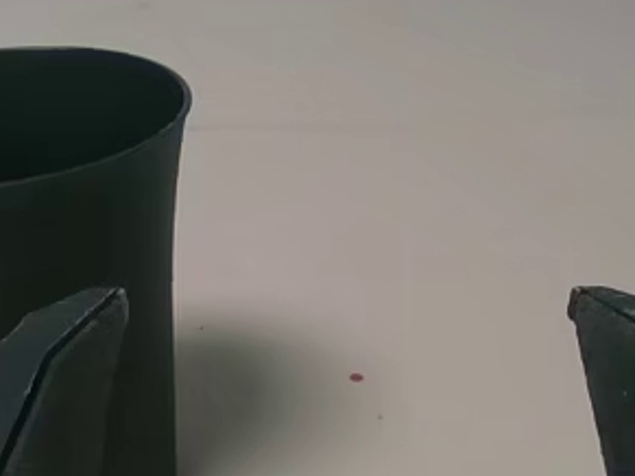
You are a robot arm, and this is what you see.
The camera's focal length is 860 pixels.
(1) How do point x=228, y=9 and point x=588, y=182 compare, which is closer to the camera?
A. point x=588, y=182 B. point x=228, y=9
Solution: A
(2) Report the depth value at point x=308, y=188.
A. 391 mm B. 199 mm
Solution: A
(3) Estimate the camera's range to point x=437, y=132.
A. 218 mm B. 312 mm C. 152 mm D. 448 mm
Solution: D
(4) Which of point x=430, y=129 and point x=212, y=418 is at the greater distance from the camera?
A. point x=212, y=418 B. point x=430, y=129
Solution: B
(5) Range to point x=138, y=164?
A. 168 mm B. 283 mm
Solution: A
(6) How far do you reckon point x=588, y=182 is from point x=437, y=132?
A. 234 mm B. 139 mm C. 397 mm D. 82 mm
Solution: D
(7) In the actual world, point x=138, y=164 is how far from point x=308, y=188?
A. 143 mm B. 225 mm
Solution: B
